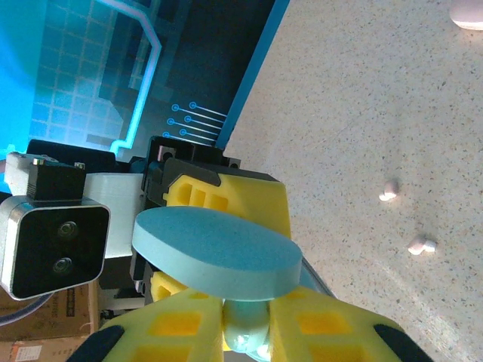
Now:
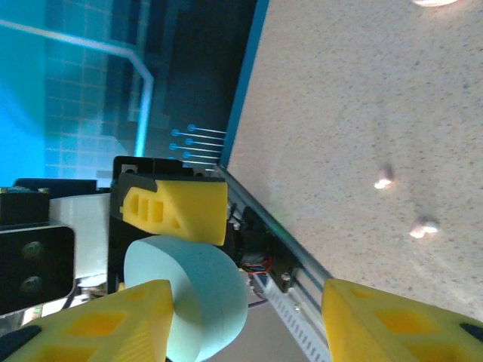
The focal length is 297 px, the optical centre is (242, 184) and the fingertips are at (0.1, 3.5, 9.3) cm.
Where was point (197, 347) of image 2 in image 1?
out of view
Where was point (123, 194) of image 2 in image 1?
[170, 180]
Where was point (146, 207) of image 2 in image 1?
[201, 199]
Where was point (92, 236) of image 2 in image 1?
[120, 217]
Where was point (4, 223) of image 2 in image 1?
[38, 198]
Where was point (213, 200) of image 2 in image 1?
[275, 202]
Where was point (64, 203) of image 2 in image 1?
[96, 180]
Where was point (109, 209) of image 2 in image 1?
[142, 191]
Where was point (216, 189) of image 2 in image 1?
[277, 190]
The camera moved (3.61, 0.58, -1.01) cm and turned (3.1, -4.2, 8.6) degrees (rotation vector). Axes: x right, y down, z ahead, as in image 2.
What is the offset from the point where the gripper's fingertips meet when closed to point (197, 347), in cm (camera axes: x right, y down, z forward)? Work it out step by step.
Match in image 1: out of view, so can't triangulate
Estimated depth ~ 9.2 cm
Right of the camera = (x - centre x) * depth / focal length = (197 - 242) * 9.2 / 297 = -1.4 cm
Down from the camera = (y - centre y) * depth / focal length = (347 - 184) * 9.2 / 297 = 5.0 cm
Offset = (right, down, depth) - fingertips = (-1.4, 5.0, 9.2) - (0.1, 3.5, 9.3) = (-1.5, 1.5, -0.1) cm
If I closed now, would that point be between the fingertips? maybe
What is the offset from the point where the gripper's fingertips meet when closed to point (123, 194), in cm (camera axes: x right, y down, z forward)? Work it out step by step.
Match in image 1: (170, 180)
Lens distortion: small
Corrected for the turn = (170, 180) rotated by (-3.1, 4.2, -8.6) degrees = (194, 205)
Disparity in x = 194 - 123 = 71 px
Pixels from centre = 194 - 242 = -48 px
Depth = (focal length * move right - pixels from centre * move ahead) / disparity = (297 * 3.61 - (-48) * (-1.01)) / 71 = (1072.17 - 48.48) / 71 = 1023.69 / 71 = 14.4 cm
Right of the camera = (x - centre x) * depth / focal length = (123 - 242) * 14.4 / 297 = -5.8 cm
Down from the camera = (y - centre y) * depth / focal length = (194 - 184) * 14.4 / 297 = 0.5 cm
Offset = (right, down, depth) - fingertips = (-5.8, 0.5, 14.4) - (0.1, 3.5, 9.3) = (-5.9, -3.0, 5.1) cm
If I closed now, would that point be between the fingertips? no
